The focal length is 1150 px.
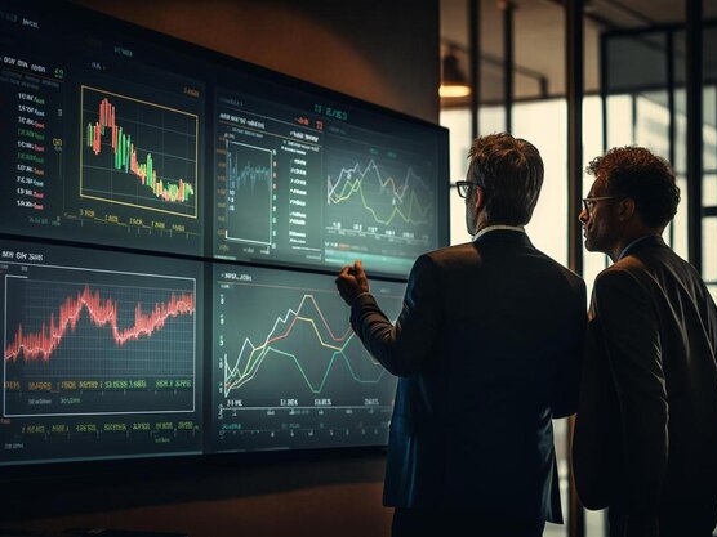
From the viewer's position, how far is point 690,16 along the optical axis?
619cm

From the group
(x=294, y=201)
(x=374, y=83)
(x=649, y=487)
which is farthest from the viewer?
(x=374, y=83)

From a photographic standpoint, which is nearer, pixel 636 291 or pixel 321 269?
pixel 636 291

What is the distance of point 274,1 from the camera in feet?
11.4

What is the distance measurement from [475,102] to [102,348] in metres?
5.22

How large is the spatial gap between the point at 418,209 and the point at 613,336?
3.99 ft

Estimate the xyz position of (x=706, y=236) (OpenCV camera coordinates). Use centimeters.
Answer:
(191, -18, 636)

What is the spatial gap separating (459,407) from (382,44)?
1.71 m

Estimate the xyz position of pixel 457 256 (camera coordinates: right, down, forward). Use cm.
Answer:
(23, -3, 270)

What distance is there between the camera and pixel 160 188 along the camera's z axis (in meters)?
2.84

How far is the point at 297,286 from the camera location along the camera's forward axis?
330 centimetres

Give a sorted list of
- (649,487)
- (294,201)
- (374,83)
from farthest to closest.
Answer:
(374,83)
(294,201)
(649,487)

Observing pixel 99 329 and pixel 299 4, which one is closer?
pixel 99 329

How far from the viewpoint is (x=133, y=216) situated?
9.06 ft

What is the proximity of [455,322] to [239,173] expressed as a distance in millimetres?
797

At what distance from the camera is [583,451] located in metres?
2.75

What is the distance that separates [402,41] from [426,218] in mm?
680

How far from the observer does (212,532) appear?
3062mm

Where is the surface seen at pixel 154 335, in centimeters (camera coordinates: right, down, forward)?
(-50, 16, 281)

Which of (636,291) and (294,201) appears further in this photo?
(294,201)

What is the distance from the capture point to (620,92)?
7.13m

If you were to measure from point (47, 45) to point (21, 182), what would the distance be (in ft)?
1.08

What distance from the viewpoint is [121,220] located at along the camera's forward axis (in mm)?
2729
